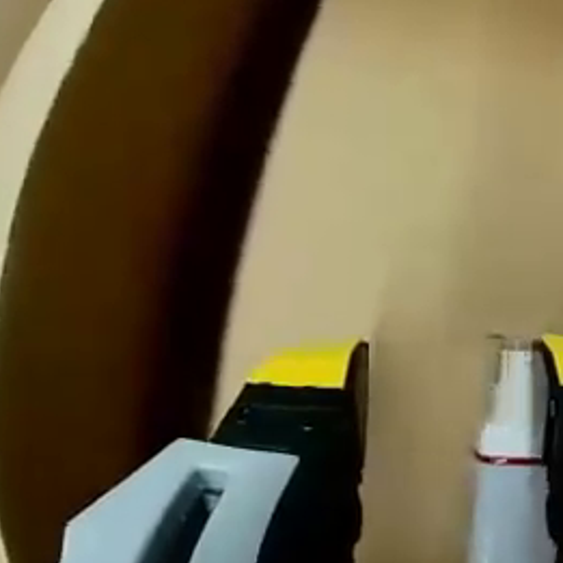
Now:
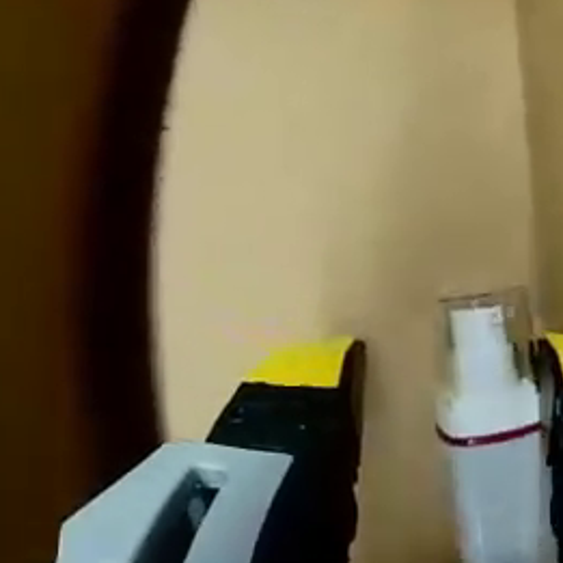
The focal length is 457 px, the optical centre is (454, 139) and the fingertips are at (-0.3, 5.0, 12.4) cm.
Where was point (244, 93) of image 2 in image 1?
[345, 132]
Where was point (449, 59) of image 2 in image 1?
[526, 127]
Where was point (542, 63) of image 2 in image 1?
out of view
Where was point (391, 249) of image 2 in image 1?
[450, 286]
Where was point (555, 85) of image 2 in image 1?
out of view
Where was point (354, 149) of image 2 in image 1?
[433, 195]
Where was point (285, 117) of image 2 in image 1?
[379, 158]
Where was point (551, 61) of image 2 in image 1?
out of view
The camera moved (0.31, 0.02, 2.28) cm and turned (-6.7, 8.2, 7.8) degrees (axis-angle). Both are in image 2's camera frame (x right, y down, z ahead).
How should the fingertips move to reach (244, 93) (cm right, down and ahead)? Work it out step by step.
In image 1: (345, 132)
Lens distortion: too large to triangulate
Depth by eye ≈ 13.9 cm
Right of the camera ≈ -6.9 cm
Down from the camera ≈ -1.5 cm
From the fingertips = (right, down, depth) - fingertips = (-6.9, -1.5, 13.9) - (-0.3, 5.0, 12.4) = (-6.6, -6.5, 1.5) cm
Between the fingers? no
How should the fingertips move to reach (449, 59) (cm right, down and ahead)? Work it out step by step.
In image 1: (526, 127)
Lens distortion: small
Corrected for the turn = (526, 127) rotated by (6.7, -8.2, -7.8) degrees = (455, 68)
Shift in y = 68 - 59 = 9 px, too small to triangulate
Depth by eye ≈ 16.0 cm
Right of the camera = (x - centre x) · depth / focal length = (449 - 454) · 16.0 / 457 = -0.2 cm
Down from the camera = (y - centre y) · depth / focal length = (59 - 139) · 16.0 / 457 = -2.8 cm
From the fingertips = (right, down, depth) - fingertips = (-0.2, -2.8, 16.0) - (-0.3, 5.0, 12.4) = (0.1, -7.8, 3.6) cm
Between the fingers? no
